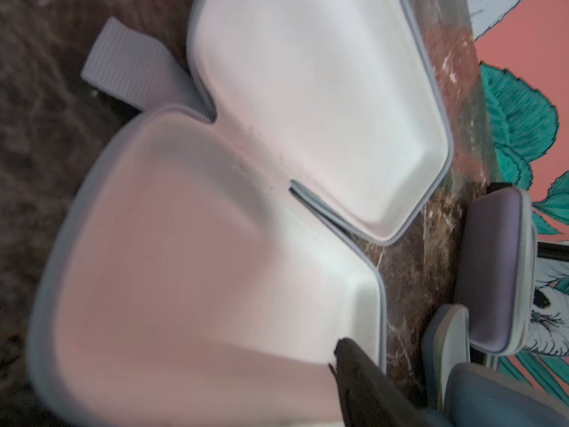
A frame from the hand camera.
Of the point at <394, 64> and the point at <262, 194>, is the latter farther from the camera?
No.
what depth is the point at <221, 96> at
~9.2 cm.
Between the point at <344, 266> and the point at <209, 112>, which is at greater depth?
The point at <344, 266>.
For this image, is the point at <461, 154> less than 50 cm away from the camera?
Yes.
What is the distance between the point at <221, 96> and the point at <209, 112>, measured point to point?
~0.8 cm.
Need depth of the point at <514, 197> from the camera.
~32.7 cm.
How far is it from the point at <514, 197> over to the point at <394, 64>?
~26.9 cm.
Please give distance of the point at <262, 194> from the point at <461, 154>.
~33.6 cm.
